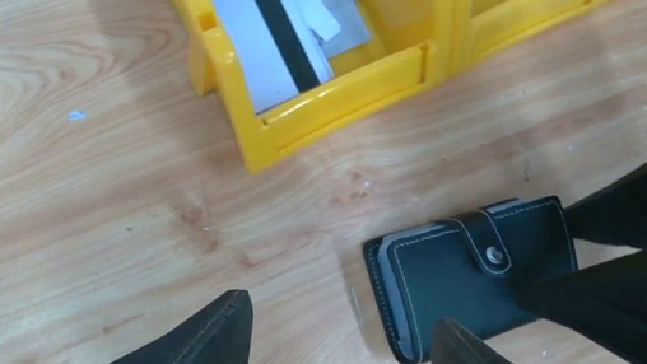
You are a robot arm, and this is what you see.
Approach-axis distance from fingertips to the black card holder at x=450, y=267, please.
Approximately 93 mm.

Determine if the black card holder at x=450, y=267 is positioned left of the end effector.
No.

